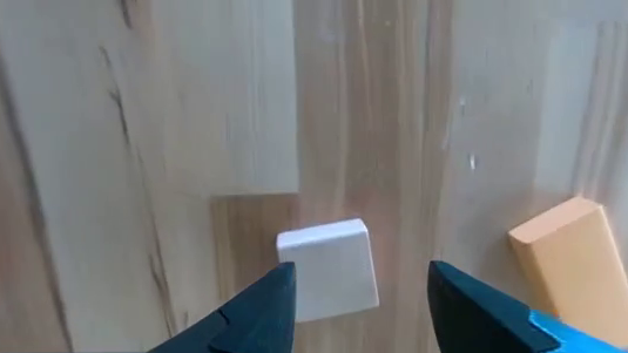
Operator: Is the orange block located at (575, 272) located left or right of the gripper in the camera view?
A) left
B) right
Robot: B) right
Operator: Keeping the pale cube located at (325, 270) where it is, which way must the orange block located at (575, 272) be moved to reach it, right or left?
A) right
B) left
Robot: B) left
